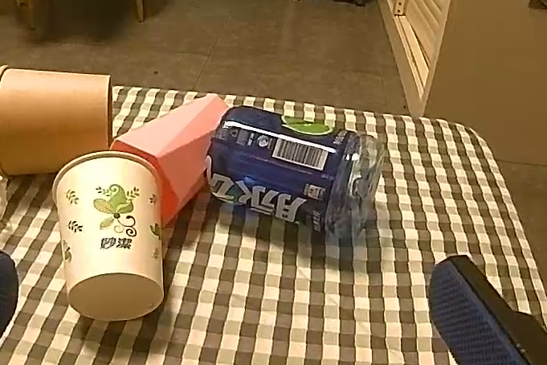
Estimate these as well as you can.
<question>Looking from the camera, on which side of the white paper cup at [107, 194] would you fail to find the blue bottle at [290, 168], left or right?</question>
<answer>left</answer>
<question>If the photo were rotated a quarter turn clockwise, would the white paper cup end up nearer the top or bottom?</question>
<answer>top</answer>
